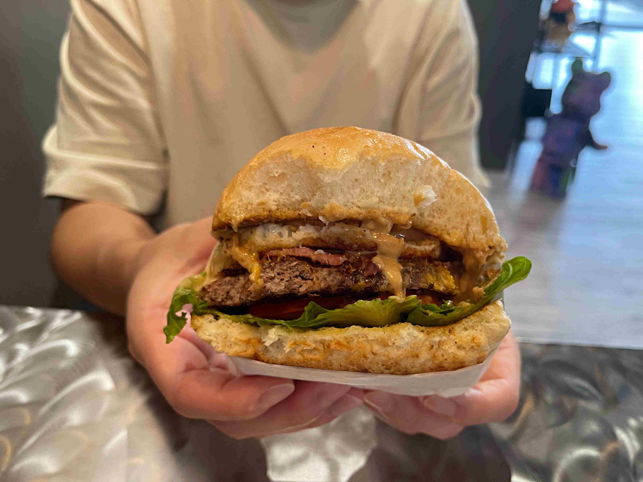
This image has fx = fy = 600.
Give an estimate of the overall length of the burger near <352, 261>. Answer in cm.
Estimated 12.5 cm.
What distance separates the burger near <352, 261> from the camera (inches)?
Its depth is about 8.9 in.
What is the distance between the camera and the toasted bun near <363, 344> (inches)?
The camera is 8.2 in from the toasted bun near <363, 344>.
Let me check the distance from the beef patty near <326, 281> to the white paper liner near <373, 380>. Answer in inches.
Best guess: 1.5 in.
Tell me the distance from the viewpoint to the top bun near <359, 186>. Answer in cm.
21.3 cm or so.
